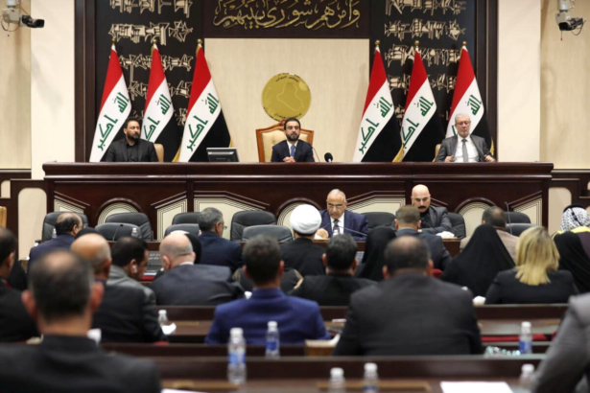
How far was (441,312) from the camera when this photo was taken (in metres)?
2.83

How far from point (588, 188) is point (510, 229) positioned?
170 inches

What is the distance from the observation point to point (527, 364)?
255 cm

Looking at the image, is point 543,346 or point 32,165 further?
point 32,165

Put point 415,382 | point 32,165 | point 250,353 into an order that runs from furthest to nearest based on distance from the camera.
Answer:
point 32,165 > point 250,353 > point 415,382

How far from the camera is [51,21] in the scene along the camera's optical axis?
1002 centimetres

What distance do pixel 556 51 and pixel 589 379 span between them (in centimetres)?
958

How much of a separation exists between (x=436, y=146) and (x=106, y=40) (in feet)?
15.1

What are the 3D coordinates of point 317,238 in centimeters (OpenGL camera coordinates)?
(19, -37, -684)

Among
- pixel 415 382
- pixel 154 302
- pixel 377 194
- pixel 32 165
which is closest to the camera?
pixel 415 382

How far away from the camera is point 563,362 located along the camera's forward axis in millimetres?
1932

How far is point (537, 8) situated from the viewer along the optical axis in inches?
401

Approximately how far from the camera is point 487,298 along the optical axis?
13.9 feet

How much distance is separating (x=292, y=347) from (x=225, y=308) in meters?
0.34

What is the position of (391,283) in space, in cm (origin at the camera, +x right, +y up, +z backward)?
(36, -32, -289)

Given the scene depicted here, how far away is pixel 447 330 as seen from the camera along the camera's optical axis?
282 cm

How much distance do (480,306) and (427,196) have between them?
399cm

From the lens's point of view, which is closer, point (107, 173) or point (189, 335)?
point (189, 335)

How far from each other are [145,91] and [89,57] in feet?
2.77

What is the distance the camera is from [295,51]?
1067cm

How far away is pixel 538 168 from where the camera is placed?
839 cm

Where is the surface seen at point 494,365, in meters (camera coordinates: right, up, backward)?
(0.66, -0.56, -2.56)
